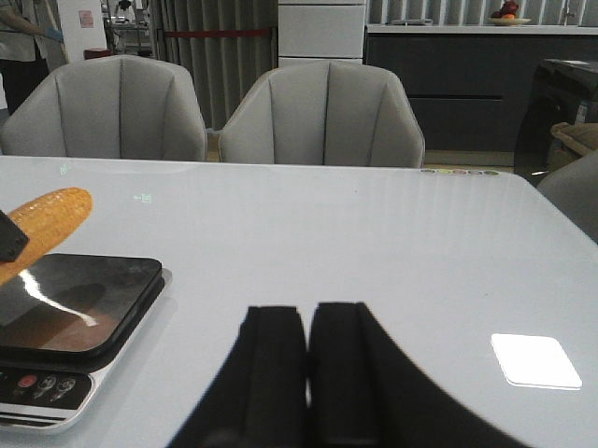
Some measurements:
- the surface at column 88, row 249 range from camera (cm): 57
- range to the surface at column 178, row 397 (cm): 35
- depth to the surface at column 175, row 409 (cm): 34
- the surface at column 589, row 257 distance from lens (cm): 55
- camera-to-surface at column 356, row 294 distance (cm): 48
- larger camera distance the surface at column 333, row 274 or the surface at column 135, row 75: surface at column 135, row 75
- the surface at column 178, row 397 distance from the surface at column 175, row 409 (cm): 1
